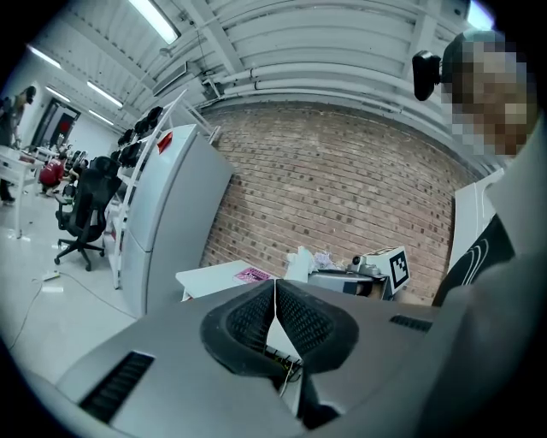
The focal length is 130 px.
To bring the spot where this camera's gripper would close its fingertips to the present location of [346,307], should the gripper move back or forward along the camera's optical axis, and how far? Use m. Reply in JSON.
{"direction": "back", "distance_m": 0.051}

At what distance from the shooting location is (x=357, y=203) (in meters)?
0.92

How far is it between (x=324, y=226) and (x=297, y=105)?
4.685 ft

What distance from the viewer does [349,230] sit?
2.953ft

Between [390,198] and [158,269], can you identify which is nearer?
[158,269]

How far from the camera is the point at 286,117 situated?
48.75 inches

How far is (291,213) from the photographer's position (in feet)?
3.42

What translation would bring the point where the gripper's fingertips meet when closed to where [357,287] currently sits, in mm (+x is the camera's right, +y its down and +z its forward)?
(122, 55, 56)

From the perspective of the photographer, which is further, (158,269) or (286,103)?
(286,103)

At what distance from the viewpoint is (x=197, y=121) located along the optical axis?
1.12m

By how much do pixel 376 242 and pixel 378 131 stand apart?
1097 mm

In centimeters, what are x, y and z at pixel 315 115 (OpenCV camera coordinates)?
(45.1, -111.2, 115.0)

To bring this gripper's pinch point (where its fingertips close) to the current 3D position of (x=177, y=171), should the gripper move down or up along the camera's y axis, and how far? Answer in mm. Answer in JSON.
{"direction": "up", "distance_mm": 342}

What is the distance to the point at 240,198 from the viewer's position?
3.918 feet

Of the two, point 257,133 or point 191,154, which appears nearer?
point 191,154

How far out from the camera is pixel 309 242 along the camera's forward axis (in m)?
0.96

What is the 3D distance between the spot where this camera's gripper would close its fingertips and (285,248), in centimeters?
91.9

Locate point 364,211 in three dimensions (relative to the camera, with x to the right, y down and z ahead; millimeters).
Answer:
(705, -45, 890)

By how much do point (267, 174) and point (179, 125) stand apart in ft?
4.24

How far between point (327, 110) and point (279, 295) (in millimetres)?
1715

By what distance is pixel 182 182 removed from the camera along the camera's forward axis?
2.420 ft

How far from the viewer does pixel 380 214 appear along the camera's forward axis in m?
0.85

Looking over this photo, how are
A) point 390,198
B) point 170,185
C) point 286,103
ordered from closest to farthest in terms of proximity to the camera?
point 170,185
point 390,198
point 286,103

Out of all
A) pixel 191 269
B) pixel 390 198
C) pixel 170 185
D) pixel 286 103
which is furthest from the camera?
pixel 286 103

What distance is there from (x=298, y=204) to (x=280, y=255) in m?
0.44

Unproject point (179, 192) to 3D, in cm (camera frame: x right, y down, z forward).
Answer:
(-62.8, -16.9, 74.2)

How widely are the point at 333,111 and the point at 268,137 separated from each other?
784mm
